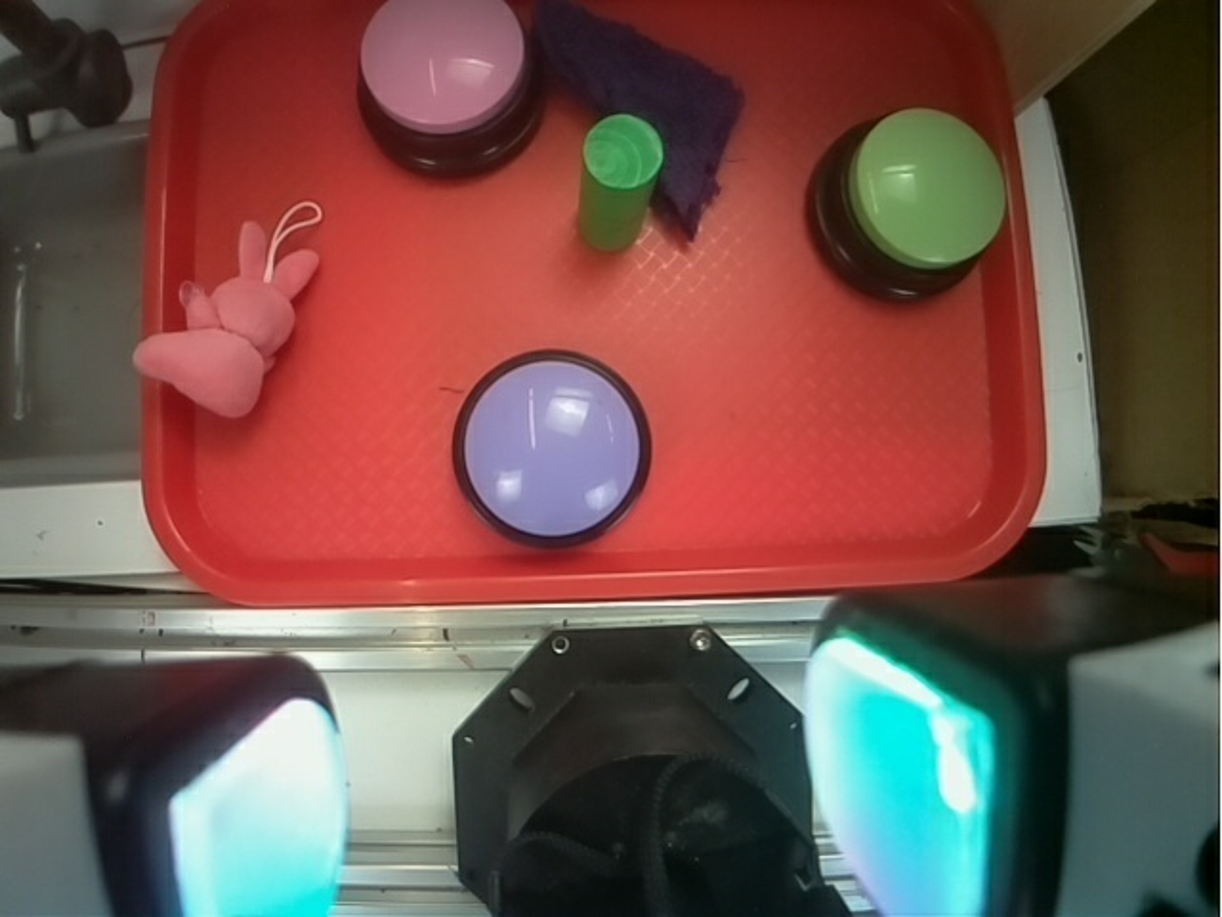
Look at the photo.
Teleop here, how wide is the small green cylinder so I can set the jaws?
0.029 m.
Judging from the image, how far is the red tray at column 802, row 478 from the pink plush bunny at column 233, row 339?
0.261 m.
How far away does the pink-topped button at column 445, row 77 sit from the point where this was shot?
0.262 m.
